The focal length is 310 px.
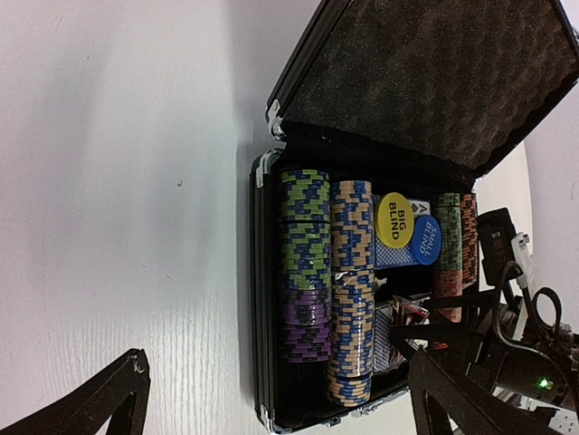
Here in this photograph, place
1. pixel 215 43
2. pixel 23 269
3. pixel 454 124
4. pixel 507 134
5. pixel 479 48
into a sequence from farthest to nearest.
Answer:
pixel 507 134 → pixel 454 124 → pixel 215 43 → pixel 479 48 → pixel 23 269

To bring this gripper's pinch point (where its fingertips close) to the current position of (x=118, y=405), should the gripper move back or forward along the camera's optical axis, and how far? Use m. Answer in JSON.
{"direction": "back", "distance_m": 0.023}

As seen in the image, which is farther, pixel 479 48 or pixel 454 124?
pixel 454 124

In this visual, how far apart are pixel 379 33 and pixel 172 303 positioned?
0.224 m

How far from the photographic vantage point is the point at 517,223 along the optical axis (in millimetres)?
509

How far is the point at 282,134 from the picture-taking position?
0.662ft

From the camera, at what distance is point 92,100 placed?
0.597 ft

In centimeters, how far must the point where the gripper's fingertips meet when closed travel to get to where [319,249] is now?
11.6

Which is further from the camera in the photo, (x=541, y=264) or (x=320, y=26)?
(x=541, y=264)

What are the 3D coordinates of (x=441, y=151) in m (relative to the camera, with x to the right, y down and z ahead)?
(0.169, -0.063, 0.289)

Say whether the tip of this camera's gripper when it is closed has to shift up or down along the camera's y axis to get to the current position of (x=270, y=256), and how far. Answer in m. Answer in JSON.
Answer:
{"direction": "up", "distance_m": 0.024}

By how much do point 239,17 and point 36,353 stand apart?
0.318m

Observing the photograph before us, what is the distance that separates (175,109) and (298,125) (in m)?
0.092

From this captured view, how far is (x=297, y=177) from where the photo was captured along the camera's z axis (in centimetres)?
20.5

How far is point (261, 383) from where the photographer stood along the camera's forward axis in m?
0.196

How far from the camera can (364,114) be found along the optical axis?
0.733ft

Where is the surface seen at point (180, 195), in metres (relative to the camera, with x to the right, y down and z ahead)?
(-0.070, -0.012, 0.209)

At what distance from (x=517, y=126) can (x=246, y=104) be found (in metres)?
0.309

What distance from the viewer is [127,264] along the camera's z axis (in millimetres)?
186

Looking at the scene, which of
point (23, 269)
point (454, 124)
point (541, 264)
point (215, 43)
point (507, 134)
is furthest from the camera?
point (541, 264)

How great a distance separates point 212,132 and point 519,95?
30.6 centimetres

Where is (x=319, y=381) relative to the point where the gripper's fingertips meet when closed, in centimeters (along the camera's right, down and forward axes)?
(3.2, 8.3, 12.9)

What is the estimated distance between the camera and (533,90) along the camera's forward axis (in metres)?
0.232

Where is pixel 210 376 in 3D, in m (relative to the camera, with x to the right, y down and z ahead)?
(-0.052, 0.122, 0.203)

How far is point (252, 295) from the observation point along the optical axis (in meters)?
0.212

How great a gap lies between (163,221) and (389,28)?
0.643 feet

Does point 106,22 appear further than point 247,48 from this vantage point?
No
